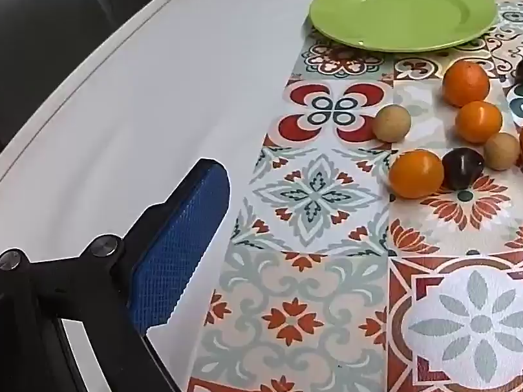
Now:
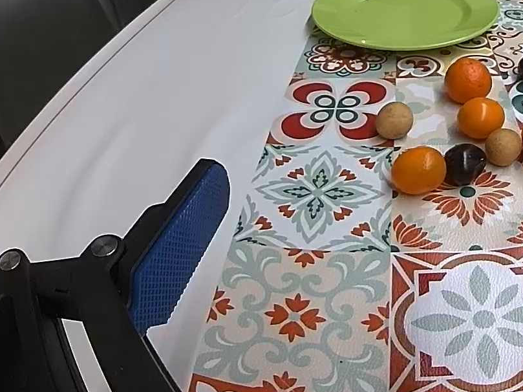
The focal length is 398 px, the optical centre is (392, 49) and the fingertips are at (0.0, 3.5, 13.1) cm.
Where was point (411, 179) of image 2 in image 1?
[409, 182]
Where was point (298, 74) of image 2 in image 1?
[295, 75]
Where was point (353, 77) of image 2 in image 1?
[351, 78]
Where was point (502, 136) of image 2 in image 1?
[500, 140]
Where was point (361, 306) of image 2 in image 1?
[359, 310]
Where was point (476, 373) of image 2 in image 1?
[473, 378]
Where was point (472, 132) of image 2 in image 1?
[470, 136]
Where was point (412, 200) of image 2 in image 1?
[409, 204]
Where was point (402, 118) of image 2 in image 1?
[400, 120]
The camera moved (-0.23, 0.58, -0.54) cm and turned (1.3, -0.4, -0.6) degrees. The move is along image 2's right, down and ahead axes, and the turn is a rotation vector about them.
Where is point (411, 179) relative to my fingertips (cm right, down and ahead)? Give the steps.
Match in image 1: (409, 182)
Lens distortion: small
With the camera's turn undone = (409, 182) rotated by (-1.3, 0.4, 0.6) degrees = (410, 192)
Disparity in y = 192 - 179 = 13 px
Pixels from centre = 192 - 49 = 143 px
Depth = (focal length × move down - pixels from centre × move ahead) / disparity = (398 × 0.58 - 143 × (-0.54)) / 13 = (230.84 - (-77.22)) / 13 = 308.06 / 13 = 23.7 cm
Right of the camera ≈ 1.2 cm
Down from the camera ≈ 8.0 cm
From the fingertips = (right, down, depth) - fingertips = (1.2, 8.0, 23.7) - (0.0, 3.5, 13.1) = (1.2, 4.5, 10.6) cm
Would the fingertips close on that exact spot? no
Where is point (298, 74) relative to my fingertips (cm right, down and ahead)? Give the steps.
Match in image 1: (295, 75)
Lens distortion: small
With the camera's turn undone = (295, 75) rotated by (-1.3, 0.4, 0.6) degrees = (297, 83)
Disparity in y = 83 - 74 = 9 px, too small to triangulate
Estimated depth ≈ 37.6 cm
Right of the camera ≈ -9.1 cm
Down from the camera ≈ 2.4 cm
From the fingertips = (right, down, depth) - fingertips = (-9.1, 2.4, 37.6) - (0.0, 3.5, 13.1) = (-9.1, -1.1, 24.5) cm
Would the fingertips close on that exact spot? no
